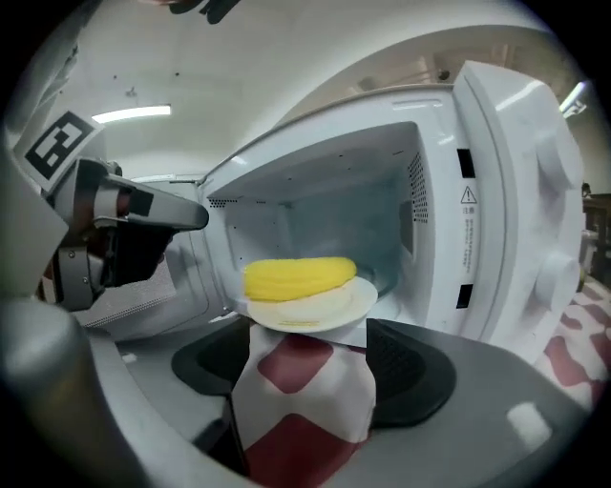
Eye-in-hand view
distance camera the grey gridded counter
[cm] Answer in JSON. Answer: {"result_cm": null}
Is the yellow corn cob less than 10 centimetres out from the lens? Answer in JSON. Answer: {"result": false}
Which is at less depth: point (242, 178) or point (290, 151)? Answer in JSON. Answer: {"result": "point (290, 151)"}
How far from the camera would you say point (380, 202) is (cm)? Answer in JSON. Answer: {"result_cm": 30.2}
